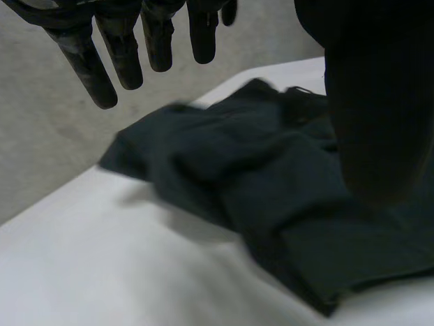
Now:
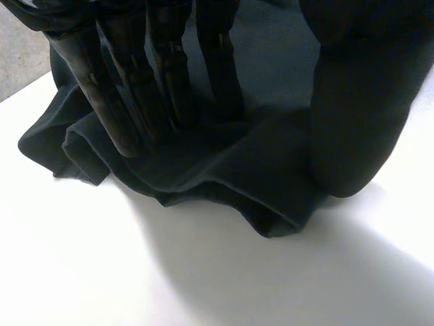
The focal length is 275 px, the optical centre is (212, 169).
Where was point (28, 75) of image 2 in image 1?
[15, 208]
